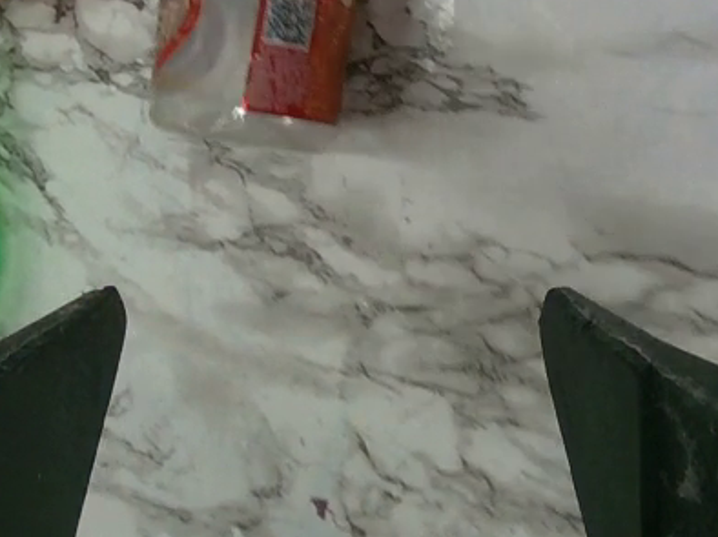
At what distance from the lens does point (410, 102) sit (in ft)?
0.755

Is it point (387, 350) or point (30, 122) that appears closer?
point (387, 350)

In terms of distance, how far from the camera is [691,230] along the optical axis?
207 millimetres

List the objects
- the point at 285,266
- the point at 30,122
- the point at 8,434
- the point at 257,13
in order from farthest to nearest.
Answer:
the point at 30,122, the point at 285,266, the point at 257,13, the point at 8,434

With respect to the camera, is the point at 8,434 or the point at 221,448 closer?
the point at 8,434

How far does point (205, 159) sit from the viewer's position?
0.877ft

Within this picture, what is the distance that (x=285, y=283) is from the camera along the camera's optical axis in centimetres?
26.6

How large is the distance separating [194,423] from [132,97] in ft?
0.443

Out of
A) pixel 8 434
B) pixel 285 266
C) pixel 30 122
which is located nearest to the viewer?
pixel 8 434

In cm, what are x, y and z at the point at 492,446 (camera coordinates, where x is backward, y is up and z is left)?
(-25.0, -6.1, -4.6)

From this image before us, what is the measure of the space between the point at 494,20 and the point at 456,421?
0.135 meters

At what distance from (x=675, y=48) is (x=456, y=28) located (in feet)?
0.210

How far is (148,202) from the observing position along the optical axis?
28.3cm

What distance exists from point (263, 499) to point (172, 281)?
9.6 cm

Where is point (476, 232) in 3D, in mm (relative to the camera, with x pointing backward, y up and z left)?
(-233, 12, -38)

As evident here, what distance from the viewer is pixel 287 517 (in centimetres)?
29.4

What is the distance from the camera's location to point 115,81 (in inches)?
10.82

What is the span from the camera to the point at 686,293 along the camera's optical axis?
212mm

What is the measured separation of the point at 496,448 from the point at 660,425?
164 millimetres

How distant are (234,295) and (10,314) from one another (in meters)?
0.126

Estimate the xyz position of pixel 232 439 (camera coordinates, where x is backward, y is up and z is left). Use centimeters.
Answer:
(-29.5, -6.9, 5.1)

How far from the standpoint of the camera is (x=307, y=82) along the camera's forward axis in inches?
7.58

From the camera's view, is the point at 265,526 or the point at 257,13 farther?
the point at 265,526
